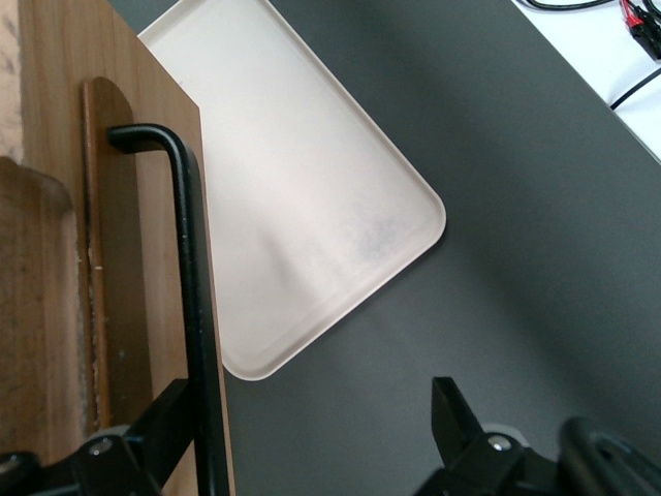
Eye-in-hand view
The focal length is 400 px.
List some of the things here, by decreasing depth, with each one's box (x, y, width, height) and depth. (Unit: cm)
beige plastic tray: [140, 0, 305, 380]; 40.8 cm
wooden box with handle: [0, 0, 203, 464]; 13.6 cm

